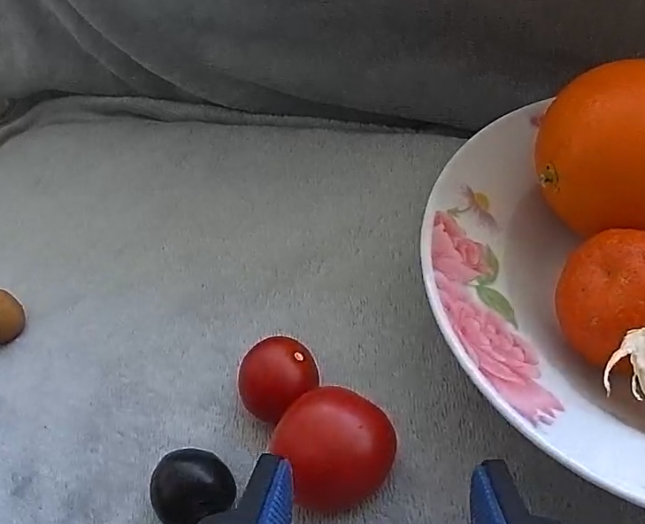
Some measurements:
Q: When you look at this photo, can you tell me which of the two, the spot at column 129, row 161 or the spot at column 618, row 487, is positioned farther away from the camera that took it?
A: The spot at column 129, row 161
Q: I want the depth gap: how far behind the spot at column 63, row 428 is the spot at column 279, row 49? Roughly is fine.
A: Approximately 8 centimetres
Q: Please compute the straight-line distance between the spot at column 618, row 487 and the spot at column 161, row 400. Roughly is fine.
A: Approximately 14 centimetres
Q: Estimate depth: the spot at column 376, row 188. Roughly is fine.
A: Approximately 23 centimetres
Q: How much distance separates the camera from the spot at column 373, row 279? Roughly is fine.
A: Approximately 19 centimetres
Q: Work out how far the spot at column 161, row 400 is from the camera's viewpoint. Roughly is fine.
A: Approximately 18 centimetres
